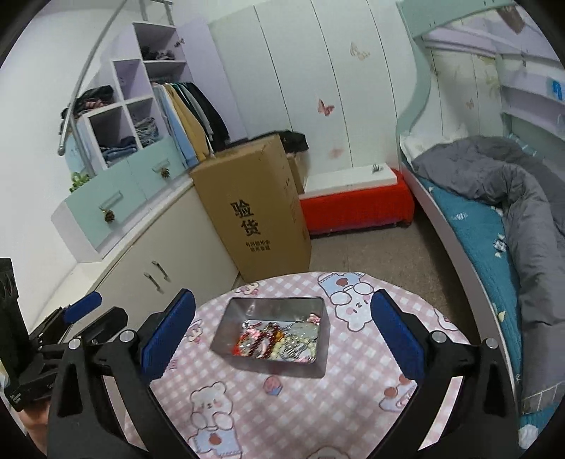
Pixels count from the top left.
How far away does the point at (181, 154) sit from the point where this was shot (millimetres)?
1128 millimetres
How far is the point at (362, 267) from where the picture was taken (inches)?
50.4 inches
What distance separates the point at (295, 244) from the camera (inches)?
47.9 inches
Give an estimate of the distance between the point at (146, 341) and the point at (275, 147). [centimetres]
113.4 centimetres
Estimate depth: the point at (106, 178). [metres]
0.676 metres
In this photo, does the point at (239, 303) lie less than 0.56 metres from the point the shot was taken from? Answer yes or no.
Yes
